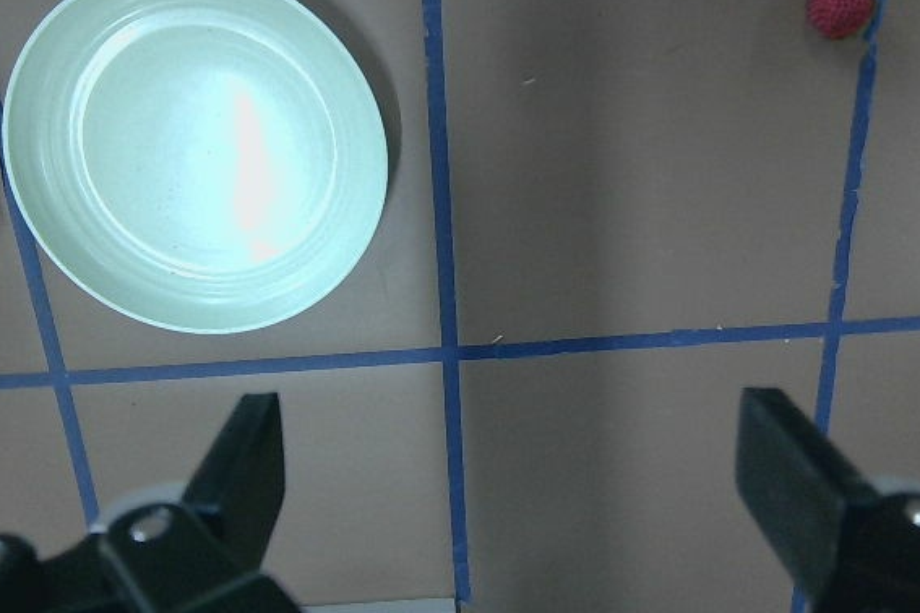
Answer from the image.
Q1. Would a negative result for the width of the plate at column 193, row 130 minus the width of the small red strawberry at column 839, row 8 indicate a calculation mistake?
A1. Yes

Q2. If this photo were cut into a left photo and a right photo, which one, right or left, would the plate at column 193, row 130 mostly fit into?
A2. Left

